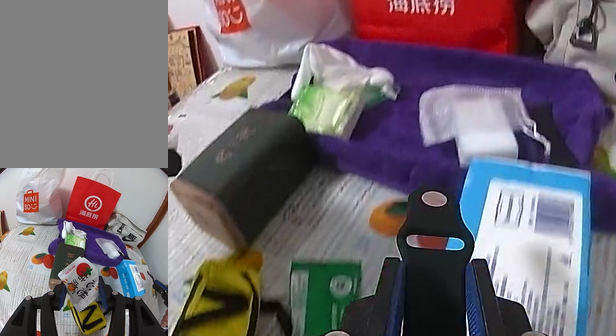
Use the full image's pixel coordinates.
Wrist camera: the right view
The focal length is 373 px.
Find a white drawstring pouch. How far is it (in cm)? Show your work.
Position in the image: (470, 115)
Opposite edges: (420, 132), (528, 114)
Size in the image = sqrt((528 - 420)^2 + (132 - 114)^2) = 109 px
Real size: about 10.5 cm
Depth = focal length * real size / size in the image = 373 * 10.5 / 109 = 35.9 cm
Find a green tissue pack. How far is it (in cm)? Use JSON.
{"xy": [331, 102], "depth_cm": 37.7}
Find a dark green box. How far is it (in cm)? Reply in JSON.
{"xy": [246, 169], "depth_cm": 27.9}
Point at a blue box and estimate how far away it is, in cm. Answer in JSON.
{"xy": [531, 248], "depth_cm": 21.1}
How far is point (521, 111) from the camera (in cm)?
34.7
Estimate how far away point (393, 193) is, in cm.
33.1
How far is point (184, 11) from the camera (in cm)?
74.0
